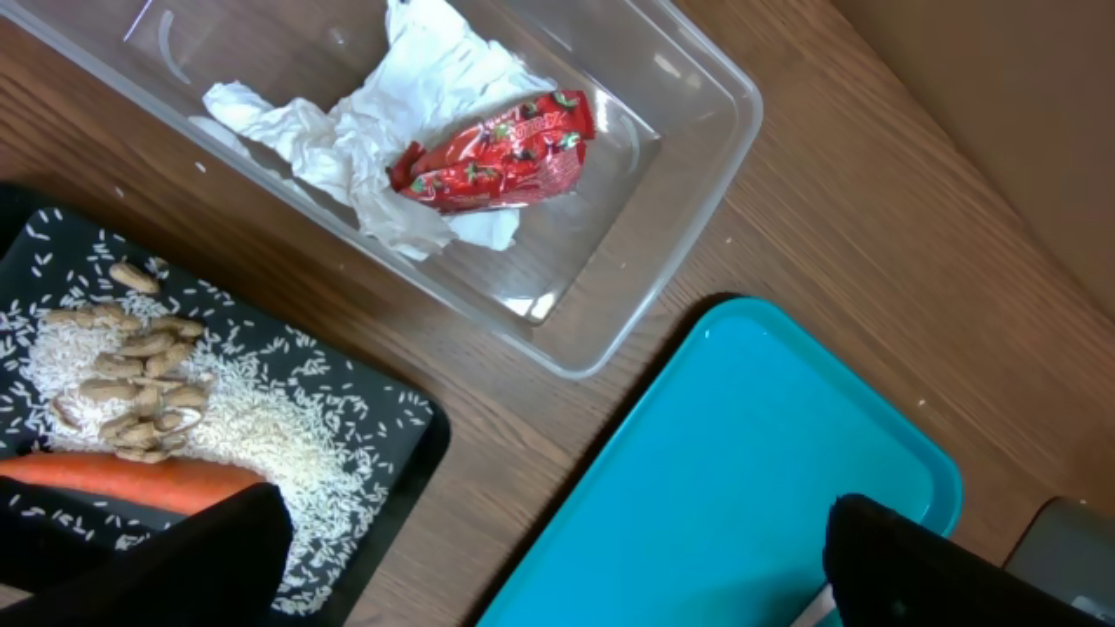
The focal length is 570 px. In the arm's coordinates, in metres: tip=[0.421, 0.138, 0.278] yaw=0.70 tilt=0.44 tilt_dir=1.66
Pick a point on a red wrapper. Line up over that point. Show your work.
Red wrapper: pixel (509, 162)
Where the gripper would land: (443, 323)
Offset right in the picture ~ 0.032 m
Offset up in the picture ~ 0.095 m
Picture right, in the arm's axes = (cos(yaw), sin(yaw)) = (cos(0.70), sin(0.70)) = (0.765, 0.644)
Picture up, in the arm's axes = (-sin(yaw), cos(yaw)) = (-0.644, 0.765)
Move = offset right * picture right + offset up * picture up = 0.032 * (0.765, 0.644) + 0.095 * (-0.644, 0.765) = (-0.037, 0.093) m
Goal = tip + move = (0.421, 0.138) + (-0.037, 0.093) = (0.384, 0.231) m
Distance to move = sqrt((-0.037)**2 + 0.093**2) = 0.100 m
Lined up before moving (within 0.02 m)? 0.100 >= 0.02, so no
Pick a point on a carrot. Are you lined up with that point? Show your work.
Carrot: pixel (180, 485)
Where the gripper would land: (443, 323)
Offset right in the picture ~ -0.151 m
Offset up in the picture ~ -0.089 m
Picture right, in the arm's axes = (cos(yaw), sin(yaw)) = (cos(0.70), sin(0.70)) = (0.765, 0.644)
Picture up, in the arm's axes = (-sin(yaw), cos(yaw)) = (-0.644, 0.765)
Move = offset right * picture right + offset up * picture up = -0.151 * (0.765, 0.644) + (-0.089) * (-0.644, 0.765) = (-0.058, -0.165) m
Goal = tip + move = (0.421, 0.138) + (-0.058, -0.165) = (0.363, -0.027) m
Distance to move = sqrt((-0.058)**2 + (-0.165)**2) = 0.175 m
Lined up (within 0.02 m)? 0.175 >= 0.02, so no
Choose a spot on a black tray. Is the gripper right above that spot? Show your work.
Black tray: pixel (412, 446)
Where the gripper would land: (443, 323)
Offset right in the picture ~ -0.022 m
Offset up in the picture ~ -0.080 m
Picture right, in the arm's axes = (cos(yaw), sin(yaw)) = (cos(0.70), sin(0.70)) = (0.765, 0.644)
Picture up, in the arm's axes = (-sin(yaw), cos(yaw)) = (-0.644, 0.765)
Move = offset right * picture right + offset up * picture up = -0.022 * (0.765, 0.644) + (-0.080) * (-0.644, 0.765) = (0.035, -0.075) m
Goal = tip + move = (0.421, 0.138) + (0.035, -0.075) = (0.456, 0.063) m
Distance to move = sqrt(0.035**2 + (-0.075)**2) = 0.083 m
Lined up (within 0.02 m)? 0.083 >= 0.02, so no
